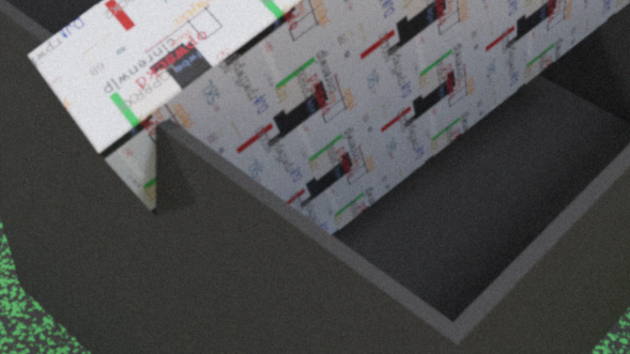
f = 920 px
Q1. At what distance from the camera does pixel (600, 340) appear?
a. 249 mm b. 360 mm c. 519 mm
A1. c. 519 mm

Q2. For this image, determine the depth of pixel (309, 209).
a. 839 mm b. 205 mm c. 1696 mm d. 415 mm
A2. d. 415 mm

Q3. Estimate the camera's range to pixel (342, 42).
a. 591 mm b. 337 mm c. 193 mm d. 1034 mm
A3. b. 337 mm

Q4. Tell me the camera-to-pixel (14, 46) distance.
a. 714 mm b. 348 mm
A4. b. 348 mm

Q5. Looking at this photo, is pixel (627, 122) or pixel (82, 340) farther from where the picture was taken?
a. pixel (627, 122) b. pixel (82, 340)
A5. a. pixel (627, 122)

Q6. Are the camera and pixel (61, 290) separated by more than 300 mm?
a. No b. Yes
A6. b. Yes

